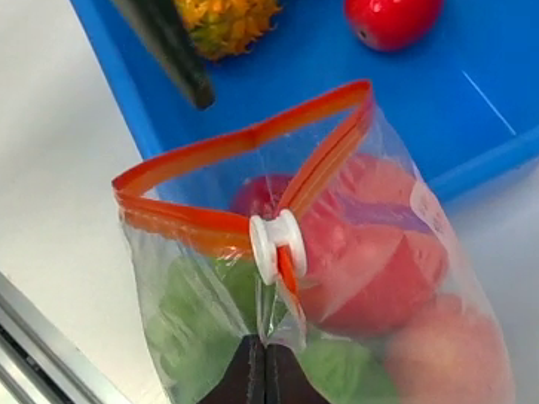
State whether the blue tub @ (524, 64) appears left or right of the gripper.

right

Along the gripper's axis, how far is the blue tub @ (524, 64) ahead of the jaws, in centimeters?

32.1

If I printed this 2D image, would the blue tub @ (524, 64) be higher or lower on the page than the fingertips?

higher

